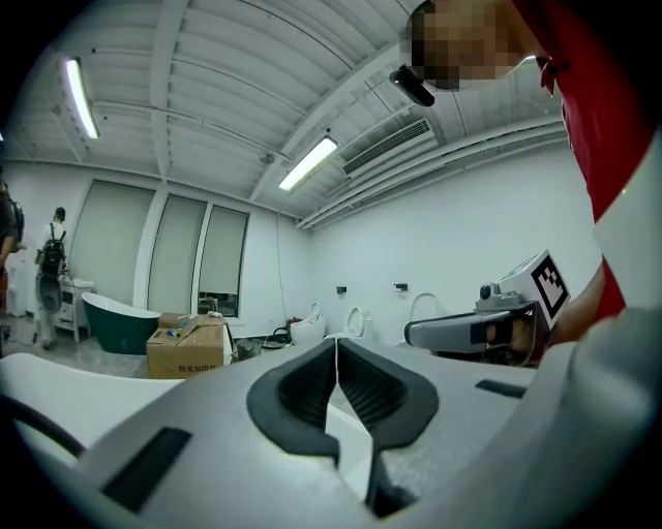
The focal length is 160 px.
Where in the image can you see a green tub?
(114, 315)

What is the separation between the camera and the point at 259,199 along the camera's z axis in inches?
116.04

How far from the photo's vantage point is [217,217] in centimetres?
266.3

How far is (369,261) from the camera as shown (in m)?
2.619

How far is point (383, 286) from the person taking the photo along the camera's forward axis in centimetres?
237.3

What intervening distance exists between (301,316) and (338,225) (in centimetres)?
223.0

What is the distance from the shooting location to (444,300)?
1695 millimetres

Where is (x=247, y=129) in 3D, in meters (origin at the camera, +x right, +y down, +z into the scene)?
(-1.098, -1.738, 1.509)

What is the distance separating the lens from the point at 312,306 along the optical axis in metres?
2.941

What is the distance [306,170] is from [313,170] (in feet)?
1.124

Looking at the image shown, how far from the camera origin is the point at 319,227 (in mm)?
3811

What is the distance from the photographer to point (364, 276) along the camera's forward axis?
104.46 inches

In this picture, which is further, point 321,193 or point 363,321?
point 321,193

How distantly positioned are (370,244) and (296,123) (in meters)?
2.119

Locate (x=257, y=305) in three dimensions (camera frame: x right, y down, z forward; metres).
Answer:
(-1.511, 0.846, 2.901)

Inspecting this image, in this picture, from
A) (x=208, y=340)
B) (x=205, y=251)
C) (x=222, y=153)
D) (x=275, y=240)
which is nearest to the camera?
(x=208, y=340)

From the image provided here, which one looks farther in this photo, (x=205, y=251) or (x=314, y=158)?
(x=205, y=251)

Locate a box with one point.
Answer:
(186, 348)

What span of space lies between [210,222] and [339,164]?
8.664 ft
